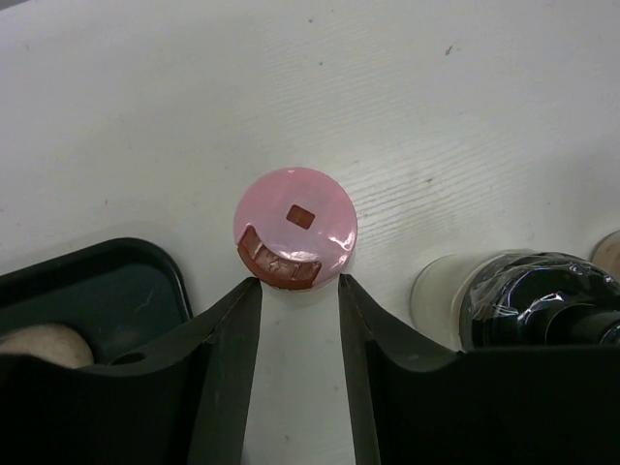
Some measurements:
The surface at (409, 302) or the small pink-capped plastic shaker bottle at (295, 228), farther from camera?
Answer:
the surface at (409, 302)
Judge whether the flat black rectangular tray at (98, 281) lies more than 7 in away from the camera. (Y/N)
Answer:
Y
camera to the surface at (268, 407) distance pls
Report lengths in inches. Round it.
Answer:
about 10 in
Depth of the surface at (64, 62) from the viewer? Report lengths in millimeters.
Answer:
about 269 mm
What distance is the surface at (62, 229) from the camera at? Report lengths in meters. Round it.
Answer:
about 0.26 m
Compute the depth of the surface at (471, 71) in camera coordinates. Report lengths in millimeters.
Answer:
about 255 mm
